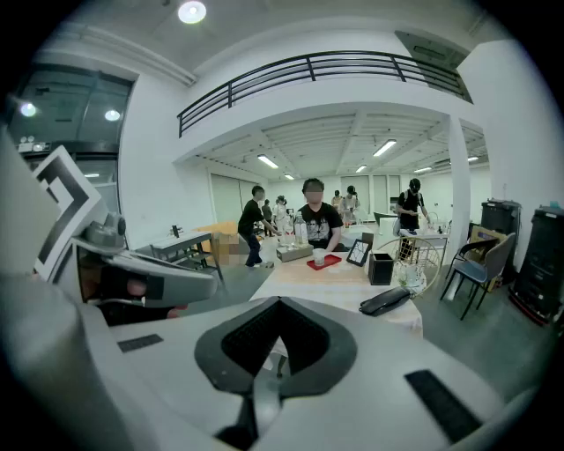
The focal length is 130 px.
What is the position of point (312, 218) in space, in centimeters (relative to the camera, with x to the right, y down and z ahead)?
(29.9, -10.3, 130.8)

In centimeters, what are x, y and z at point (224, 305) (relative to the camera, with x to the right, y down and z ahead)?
(-71.0, 92.9, 142.1)

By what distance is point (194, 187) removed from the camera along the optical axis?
2.897 meters

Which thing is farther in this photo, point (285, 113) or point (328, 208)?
point (285, 113)

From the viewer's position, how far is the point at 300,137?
2721mm

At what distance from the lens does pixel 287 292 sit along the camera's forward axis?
52.3cm

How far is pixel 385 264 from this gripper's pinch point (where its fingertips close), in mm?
536

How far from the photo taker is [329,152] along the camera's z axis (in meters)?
3.647

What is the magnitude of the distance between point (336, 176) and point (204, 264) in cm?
539.1

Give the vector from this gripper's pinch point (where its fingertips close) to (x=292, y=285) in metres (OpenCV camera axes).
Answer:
(0.051, 0.203, 0.467)

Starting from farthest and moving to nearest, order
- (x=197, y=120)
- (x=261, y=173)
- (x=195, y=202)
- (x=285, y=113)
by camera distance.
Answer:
(x=261, y=173) > (x=195, y=202) > (x=197, y=120) > (x=285, y=113)

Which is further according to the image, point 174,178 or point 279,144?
point 279,144

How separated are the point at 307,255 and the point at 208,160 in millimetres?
3852

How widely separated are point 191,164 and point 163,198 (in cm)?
116.6

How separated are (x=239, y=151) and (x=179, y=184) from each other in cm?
166.9

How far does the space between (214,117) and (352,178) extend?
5.266 m

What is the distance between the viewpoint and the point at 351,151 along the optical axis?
137.07 inches

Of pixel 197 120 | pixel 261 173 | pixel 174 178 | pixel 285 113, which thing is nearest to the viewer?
pixel 285 113

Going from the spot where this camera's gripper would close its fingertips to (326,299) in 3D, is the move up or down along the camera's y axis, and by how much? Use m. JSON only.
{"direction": "down", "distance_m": 0.210}

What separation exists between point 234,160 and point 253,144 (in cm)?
114.5

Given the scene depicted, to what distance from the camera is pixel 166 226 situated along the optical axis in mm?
2245

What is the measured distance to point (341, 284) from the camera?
53.0 cm

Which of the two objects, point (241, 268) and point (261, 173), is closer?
point (241, 268)

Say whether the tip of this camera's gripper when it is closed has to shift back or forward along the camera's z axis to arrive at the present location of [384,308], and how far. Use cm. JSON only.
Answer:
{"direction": "forward", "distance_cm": 21.1}

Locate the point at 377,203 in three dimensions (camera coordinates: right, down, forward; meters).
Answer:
(3.986, -1.063, 4.838)

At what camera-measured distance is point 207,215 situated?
10.892ft

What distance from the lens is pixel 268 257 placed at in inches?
128.78
